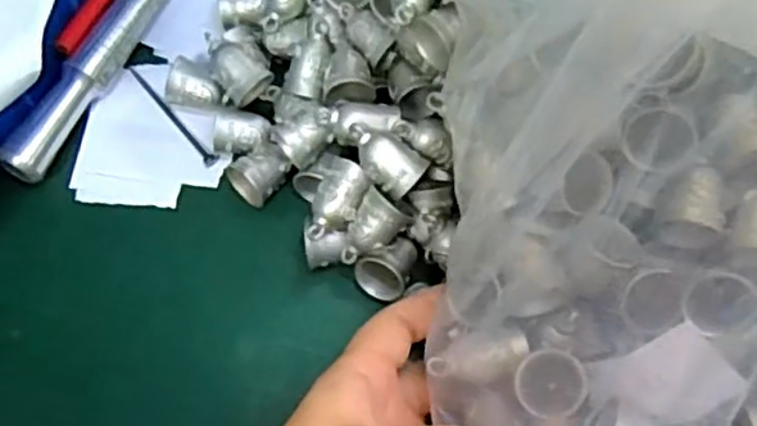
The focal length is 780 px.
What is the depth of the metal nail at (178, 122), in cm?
40.1
